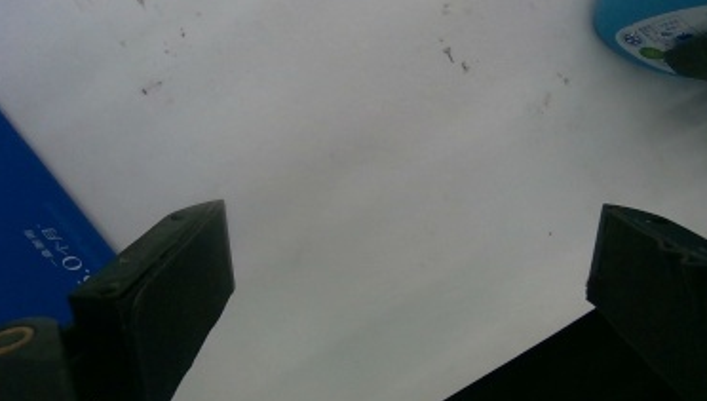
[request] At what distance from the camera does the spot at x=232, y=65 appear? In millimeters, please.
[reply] roughly 192mm
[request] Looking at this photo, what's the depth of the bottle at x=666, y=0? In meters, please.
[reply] roughly 0.150m
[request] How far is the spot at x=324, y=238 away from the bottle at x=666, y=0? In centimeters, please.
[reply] roughly 17.5cm
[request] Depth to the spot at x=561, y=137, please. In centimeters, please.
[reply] roughly 20.7cm
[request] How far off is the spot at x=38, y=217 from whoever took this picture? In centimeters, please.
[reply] roughly 18.8cm
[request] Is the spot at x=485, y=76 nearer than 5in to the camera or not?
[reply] no
